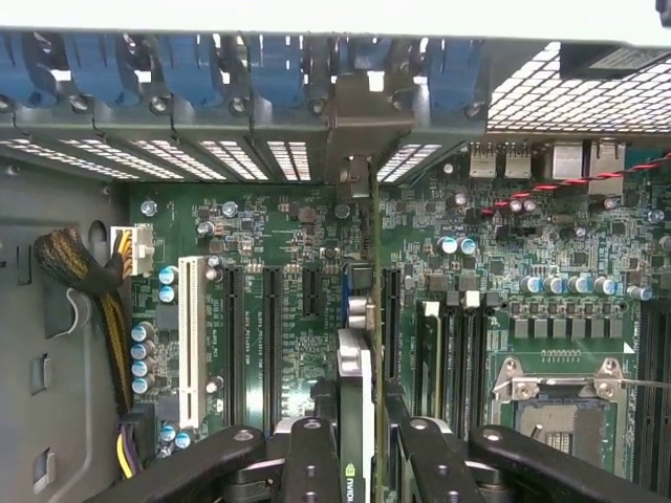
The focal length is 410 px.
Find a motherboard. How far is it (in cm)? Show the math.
Pixel: (511, 303)
Edge pixels: (133, 297), (640, 320)
Span in pixels = sqrt((640 - 133)^2 + (320 - 297)^2) = 508 px
Actual span: about 27.6 cm
Distance from the camera = focal length * actual span / span in pixels = 410 * 27.6 / 508 = 22.3 cm
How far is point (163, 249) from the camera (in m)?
0.22
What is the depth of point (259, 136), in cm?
11.7
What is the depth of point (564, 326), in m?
0.22
